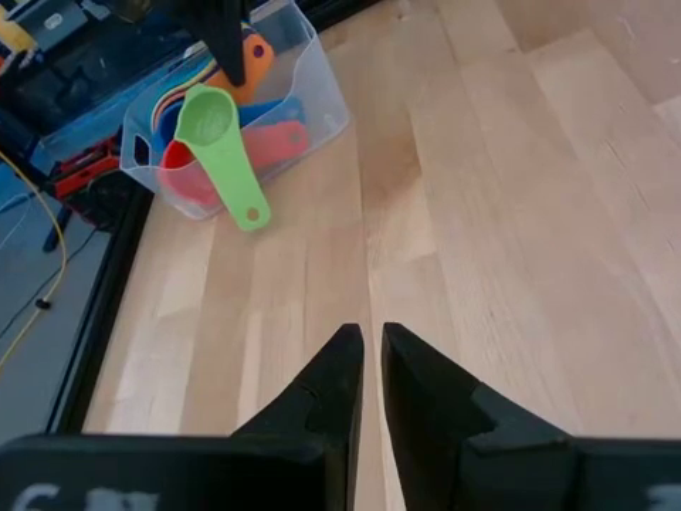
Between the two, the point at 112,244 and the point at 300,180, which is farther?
the point at 112,244

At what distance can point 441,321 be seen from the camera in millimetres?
258

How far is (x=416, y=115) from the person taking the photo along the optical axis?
37.1cm

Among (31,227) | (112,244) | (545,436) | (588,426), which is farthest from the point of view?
(31,227)

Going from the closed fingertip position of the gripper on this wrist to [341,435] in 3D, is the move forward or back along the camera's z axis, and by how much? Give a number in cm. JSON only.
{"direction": "back", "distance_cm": 5.0}

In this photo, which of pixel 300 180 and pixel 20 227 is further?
pixel 20 227

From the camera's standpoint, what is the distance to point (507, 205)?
283mm

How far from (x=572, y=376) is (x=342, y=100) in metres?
0.29

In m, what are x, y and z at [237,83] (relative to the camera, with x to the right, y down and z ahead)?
(-0.089, -0.149, 0.396)

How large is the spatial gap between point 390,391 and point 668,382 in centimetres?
17.5

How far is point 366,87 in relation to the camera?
1.399 feet

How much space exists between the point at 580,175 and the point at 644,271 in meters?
0.07

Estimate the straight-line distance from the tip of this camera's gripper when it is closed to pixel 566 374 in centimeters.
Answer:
15.4

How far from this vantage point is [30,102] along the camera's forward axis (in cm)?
333.6

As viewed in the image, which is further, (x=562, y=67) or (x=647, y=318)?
(x=562, y=67)

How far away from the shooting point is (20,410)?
1794mm

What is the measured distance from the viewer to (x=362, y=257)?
312mm

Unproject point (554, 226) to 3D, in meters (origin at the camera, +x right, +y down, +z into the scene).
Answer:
(0.120, -0.016, 0.261)

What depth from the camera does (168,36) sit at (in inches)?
115.94

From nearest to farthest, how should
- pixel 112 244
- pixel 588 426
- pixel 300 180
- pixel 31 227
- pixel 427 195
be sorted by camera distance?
1. pixel 588 426
2. pixel 427 195
3. pixel 300 180
4. pixel 112 244
5. pixel 31 227

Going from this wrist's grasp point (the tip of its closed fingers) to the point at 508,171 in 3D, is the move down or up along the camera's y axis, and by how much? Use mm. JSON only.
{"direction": "up", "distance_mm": 74}

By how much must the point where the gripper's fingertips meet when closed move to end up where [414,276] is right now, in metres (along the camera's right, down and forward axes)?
(0.039, -0.008, 0.174)

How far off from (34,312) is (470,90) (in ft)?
8.09

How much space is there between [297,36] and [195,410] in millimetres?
368

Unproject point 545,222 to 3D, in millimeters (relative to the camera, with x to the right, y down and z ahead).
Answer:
(116, -19, 264)

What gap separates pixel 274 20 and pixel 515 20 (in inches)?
8.91

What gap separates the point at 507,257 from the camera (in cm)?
26.3
